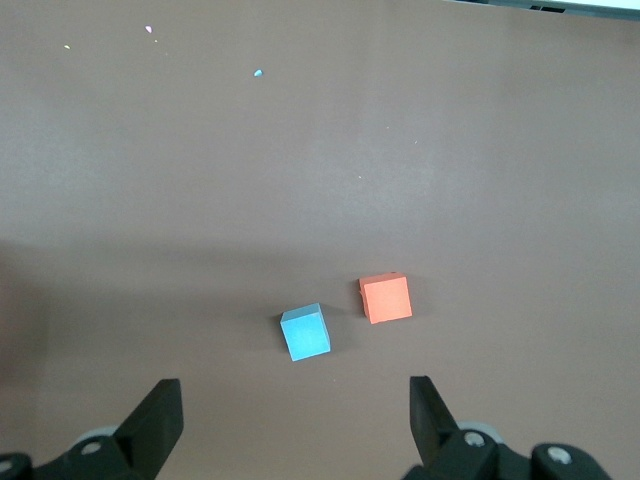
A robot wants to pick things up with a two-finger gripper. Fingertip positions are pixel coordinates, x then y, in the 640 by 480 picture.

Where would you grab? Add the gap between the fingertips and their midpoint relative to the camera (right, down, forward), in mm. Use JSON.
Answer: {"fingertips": [[281, 337], [330, 322]], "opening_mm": 79, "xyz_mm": [-25, 135, 592]}

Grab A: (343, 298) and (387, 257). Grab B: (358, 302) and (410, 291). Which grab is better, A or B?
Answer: B

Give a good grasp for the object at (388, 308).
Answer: [[357, 300], [411, 290]]

